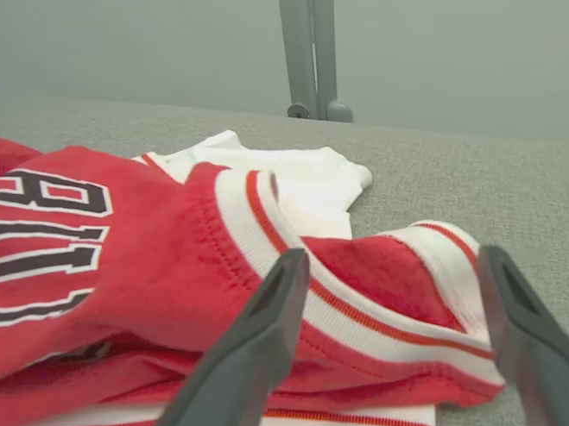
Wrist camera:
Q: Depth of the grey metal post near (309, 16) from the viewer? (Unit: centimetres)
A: 57.5
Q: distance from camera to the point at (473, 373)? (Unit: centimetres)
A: 14.6
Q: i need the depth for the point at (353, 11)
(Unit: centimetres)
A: 55.4
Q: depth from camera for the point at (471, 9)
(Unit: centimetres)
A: 49.4
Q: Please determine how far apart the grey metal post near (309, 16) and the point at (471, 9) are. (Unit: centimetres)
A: 20.9
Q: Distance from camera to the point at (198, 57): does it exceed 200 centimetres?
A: No
